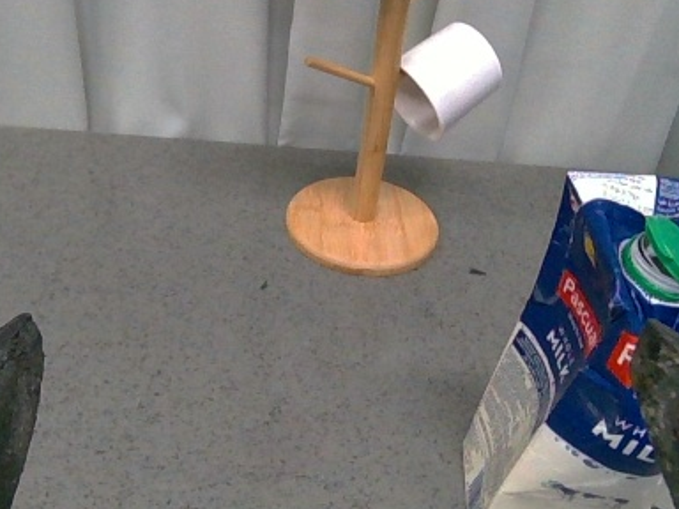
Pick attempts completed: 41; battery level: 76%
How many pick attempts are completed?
41 pick attempts

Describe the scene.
A wooden mug stand with a white mug hanging from it stands on a speckled grey surface in front of a pale curtain. A blue and white Pascual milk carton with a green cap is on the right. Dark gripper fingertips show at the left and right edges.

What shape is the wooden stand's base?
A flat round disc

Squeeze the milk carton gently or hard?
Gently

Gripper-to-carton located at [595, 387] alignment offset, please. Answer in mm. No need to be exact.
121 mm right, 134 mm down

